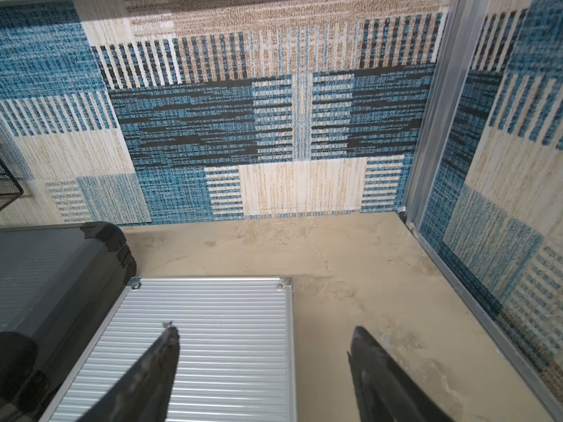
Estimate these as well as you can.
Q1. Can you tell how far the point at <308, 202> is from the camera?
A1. 52.2 cm, roughly.

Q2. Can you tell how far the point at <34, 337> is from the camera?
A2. 20.7 cm, roughly.

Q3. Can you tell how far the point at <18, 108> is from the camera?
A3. 39.4 cm, roughly.

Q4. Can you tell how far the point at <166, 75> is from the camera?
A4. 38.7 cm, roughly.

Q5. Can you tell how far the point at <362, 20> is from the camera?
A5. 36.8 cm, roughly.

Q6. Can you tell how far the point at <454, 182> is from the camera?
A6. 41.9 cm, roughly.

